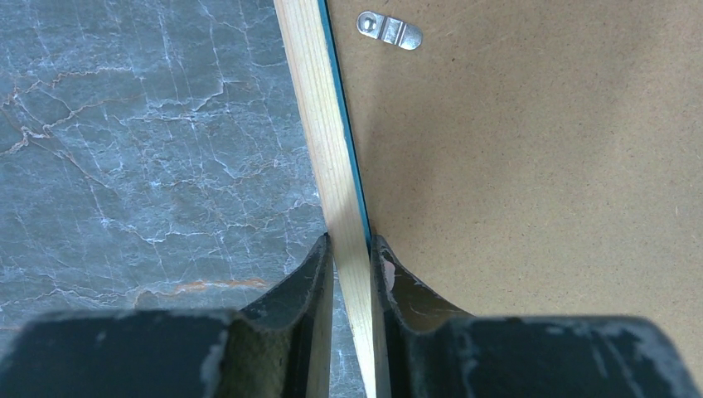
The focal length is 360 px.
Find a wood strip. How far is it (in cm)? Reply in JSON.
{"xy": [311, 41], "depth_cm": 13.3}
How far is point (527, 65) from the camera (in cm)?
12.7
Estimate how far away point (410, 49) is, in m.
0.131
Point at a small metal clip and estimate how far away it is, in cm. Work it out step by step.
Location: (379, 26)
Endpoints: (357, 19), (421, 41)
Size in pixels = √((421 − 357)² + (41 − 19)²) = 68 px
True size ≈ 2.5 cm
Depth = focal length × true size ÷ size in pixels = 360 × 2.5 ÷ 68 = 13.2 cm
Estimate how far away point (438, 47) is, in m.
0.129
